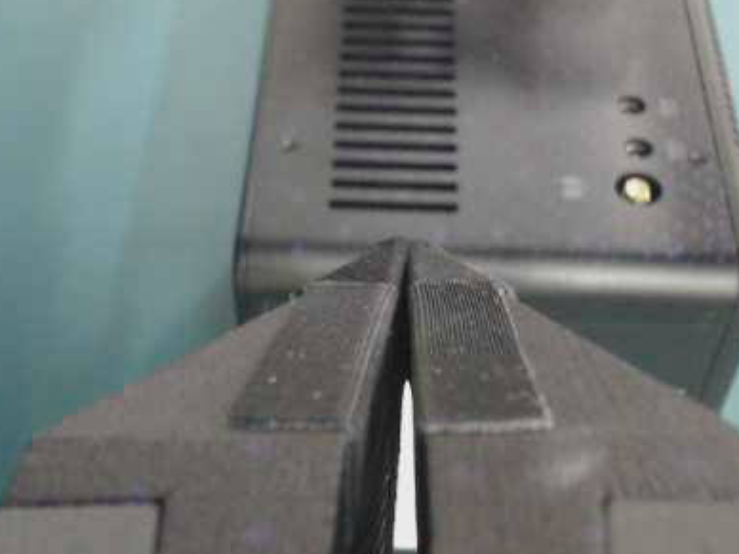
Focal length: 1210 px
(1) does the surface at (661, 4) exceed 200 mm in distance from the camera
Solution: yes
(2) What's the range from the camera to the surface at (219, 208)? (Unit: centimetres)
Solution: 51.2 cm
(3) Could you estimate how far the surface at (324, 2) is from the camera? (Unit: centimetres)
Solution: 30.8 cm
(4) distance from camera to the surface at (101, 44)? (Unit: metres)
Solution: 0.572 m
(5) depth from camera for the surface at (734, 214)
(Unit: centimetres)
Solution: 26.7 cm
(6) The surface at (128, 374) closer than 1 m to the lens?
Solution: yes
